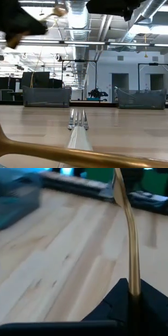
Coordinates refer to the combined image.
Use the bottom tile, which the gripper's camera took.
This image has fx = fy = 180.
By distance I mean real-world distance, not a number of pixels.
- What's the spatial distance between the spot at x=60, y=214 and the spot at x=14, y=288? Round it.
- Around 11in.
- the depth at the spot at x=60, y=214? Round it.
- Approximately 21in.
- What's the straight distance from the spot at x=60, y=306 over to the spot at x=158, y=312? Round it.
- Approximately 10in.
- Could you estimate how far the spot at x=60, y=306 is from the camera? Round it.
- Maybe 11in.
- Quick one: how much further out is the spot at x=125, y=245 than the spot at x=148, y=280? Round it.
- 3in farther.
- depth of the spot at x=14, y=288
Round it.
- About 12in.
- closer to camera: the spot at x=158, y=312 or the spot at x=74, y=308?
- Going with the spot at x=158, y=312.
